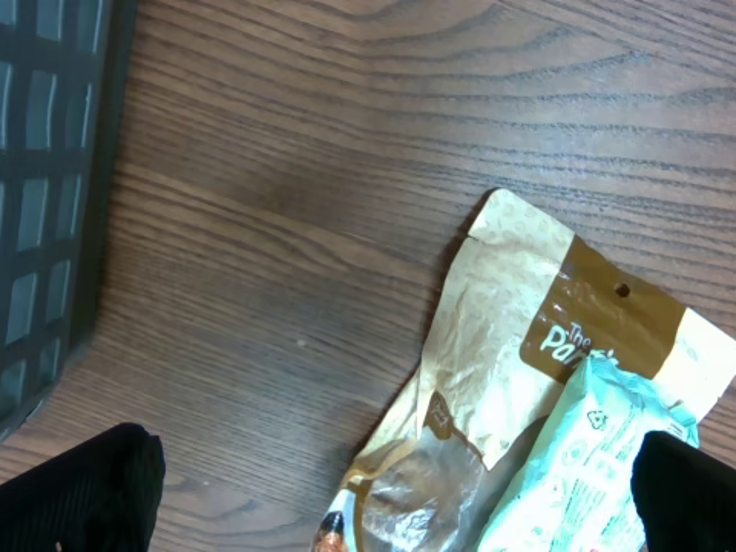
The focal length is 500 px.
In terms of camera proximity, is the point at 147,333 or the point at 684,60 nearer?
the point at 684,60

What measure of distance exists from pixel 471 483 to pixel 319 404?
0.090 m

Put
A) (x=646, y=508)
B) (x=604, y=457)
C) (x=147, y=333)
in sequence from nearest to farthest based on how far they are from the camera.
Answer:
(x=646, y=508)
(x=604, y=457)
(x=147, y=333)

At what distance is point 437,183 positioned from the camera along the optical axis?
238mm

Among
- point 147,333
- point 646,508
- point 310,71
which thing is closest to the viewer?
point 646,508

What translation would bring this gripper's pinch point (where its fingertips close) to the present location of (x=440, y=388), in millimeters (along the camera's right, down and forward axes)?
(31, 19, 137)

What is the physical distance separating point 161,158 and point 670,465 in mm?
244

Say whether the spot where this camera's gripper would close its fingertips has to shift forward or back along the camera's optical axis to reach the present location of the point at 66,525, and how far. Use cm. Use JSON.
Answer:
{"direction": "back", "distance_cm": 2.0}

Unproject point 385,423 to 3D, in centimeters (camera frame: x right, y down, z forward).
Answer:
(1.0, 7.8, 26.1)

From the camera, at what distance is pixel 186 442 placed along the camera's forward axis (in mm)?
283

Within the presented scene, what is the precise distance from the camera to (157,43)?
23.7 centimetres

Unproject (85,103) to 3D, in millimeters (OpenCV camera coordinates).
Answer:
(-110, -67, 198)

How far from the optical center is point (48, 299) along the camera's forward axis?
0.675ft

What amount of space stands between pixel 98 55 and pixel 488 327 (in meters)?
0.194

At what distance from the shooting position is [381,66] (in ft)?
0.754

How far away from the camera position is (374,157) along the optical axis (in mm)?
238

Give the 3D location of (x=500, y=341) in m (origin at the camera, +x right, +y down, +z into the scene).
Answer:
(0.059, 0.029, 0.217)

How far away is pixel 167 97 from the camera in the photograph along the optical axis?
242 millimetres

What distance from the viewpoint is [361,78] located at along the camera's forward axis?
23.2 centimetres

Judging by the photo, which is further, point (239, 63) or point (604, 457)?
point (239, 63)

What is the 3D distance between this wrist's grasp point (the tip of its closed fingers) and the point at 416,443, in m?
0.160

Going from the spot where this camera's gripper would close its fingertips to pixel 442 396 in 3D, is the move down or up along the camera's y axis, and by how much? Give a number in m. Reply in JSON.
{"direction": "down", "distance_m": 0.022}

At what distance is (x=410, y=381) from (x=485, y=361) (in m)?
0.054

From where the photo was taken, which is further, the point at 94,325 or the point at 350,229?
the point at 94,325

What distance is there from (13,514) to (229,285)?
19.8cm

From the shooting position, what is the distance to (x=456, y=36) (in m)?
0.224

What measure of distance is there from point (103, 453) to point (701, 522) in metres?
0.096
